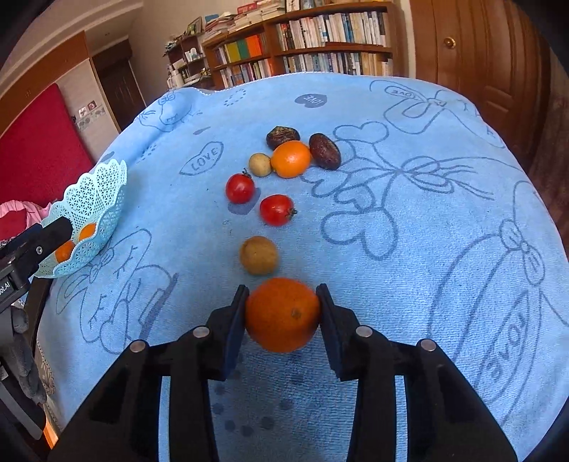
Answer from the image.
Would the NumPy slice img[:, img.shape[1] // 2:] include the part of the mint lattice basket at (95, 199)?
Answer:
No
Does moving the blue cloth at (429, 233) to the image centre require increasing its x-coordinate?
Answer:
No
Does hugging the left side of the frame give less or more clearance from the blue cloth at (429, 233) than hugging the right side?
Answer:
More
